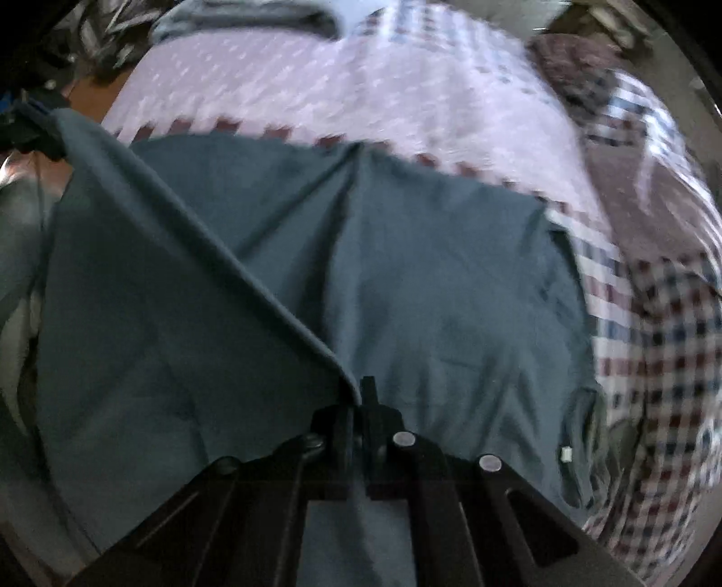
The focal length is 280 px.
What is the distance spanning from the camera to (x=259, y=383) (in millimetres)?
164

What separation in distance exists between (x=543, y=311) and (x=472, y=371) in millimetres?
114

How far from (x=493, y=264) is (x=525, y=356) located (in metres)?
0.08

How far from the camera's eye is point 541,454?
182 mm

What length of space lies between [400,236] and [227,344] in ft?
0.46

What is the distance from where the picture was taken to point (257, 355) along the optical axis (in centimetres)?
16.2

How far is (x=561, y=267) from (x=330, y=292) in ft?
0.82

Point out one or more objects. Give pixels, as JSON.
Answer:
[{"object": "checked bedding", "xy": [667, 316]}]

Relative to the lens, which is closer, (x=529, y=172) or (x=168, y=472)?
(x=168, y=472)

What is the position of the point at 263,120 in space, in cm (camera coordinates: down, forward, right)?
(-17.4, 19.7, -8.4)

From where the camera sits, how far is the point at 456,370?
7.44 inches

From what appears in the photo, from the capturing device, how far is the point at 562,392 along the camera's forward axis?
223 mm

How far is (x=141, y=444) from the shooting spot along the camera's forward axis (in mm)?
140

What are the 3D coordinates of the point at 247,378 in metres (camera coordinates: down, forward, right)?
(0.041, 0.163, -0.068)

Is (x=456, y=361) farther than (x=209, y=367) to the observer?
Yes

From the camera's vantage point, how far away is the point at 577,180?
0.921ft

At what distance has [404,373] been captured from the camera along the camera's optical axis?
184 mm

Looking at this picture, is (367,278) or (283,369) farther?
(367,278)
